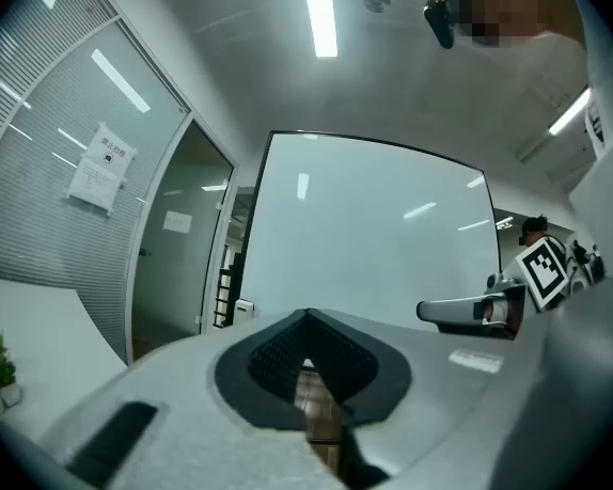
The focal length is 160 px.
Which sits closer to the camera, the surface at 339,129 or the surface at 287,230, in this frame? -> the surface at 287,230
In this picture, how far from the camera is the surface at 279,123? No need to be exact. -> 2.0 metres
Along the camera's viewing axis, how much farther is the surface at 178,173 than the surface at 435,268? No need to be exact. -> 0.6 metres
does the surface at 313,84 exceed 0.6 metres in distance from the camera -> yes
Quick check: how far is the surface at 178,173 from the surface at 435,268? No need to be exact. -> 1.9 metres
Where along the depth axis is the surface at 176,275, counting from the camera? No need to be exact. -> 1.3 metres
